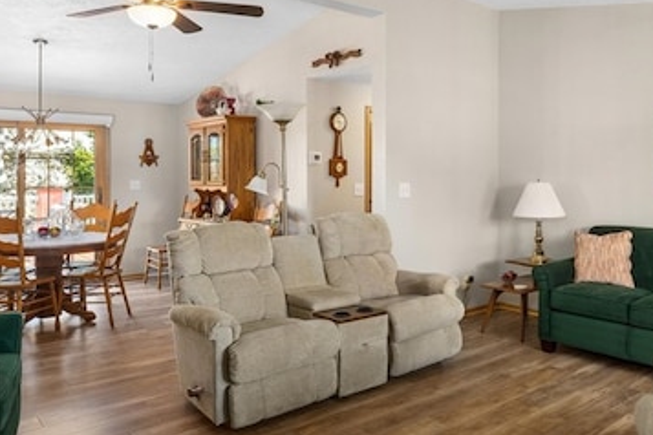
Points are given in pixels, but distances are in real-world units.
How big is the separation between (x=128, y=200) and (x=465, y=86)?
4696 millimetres

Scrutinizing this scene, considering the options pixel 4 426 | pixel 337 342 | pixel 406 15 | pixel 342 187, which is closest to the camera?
pixel 4 426

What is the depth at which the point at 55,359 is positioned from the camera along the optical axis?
434 centimetres

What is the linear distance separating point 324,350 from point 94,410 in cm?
132

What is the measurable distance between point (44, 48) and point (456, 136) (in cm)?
395

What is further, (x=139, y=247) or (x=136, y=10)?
(x=139, y=247)

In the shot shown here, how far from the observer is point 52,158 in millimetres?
7130

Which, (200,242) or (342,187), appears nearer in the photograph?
(200,242)

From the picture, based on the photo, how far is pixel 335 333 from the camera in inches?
130

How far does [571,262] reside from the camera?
4.32m

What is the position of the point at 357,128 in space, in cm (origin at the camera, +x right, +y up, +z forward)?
(34, 95, 600)

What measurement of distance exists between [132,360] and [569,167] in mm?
3817

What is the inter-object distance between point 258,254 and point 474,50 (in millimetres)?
2848

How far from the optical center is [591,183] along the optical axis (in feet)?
15.4

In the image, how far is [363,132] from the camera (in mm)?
6039

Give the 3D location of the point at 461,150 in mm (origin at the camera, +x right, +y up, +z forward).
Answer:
(1231, 608, 5027)

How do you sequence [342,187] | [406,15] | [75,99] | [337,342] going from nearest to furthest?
[337,342], [406,15], [342,187], [75,99]

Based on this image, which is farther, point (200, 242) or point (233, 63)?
point (233, 63)

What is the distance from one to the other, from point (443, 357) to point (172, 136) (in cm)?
540

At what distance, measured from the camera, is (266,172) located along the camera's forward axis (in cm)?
632

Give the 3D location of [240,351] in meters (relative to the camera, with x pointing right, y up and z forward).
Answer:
(-0.42, -0.66, 2.95)

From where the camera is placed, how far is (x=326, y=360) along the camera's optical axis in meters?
3.28

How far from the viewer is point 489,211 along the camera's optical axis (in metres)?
5.28
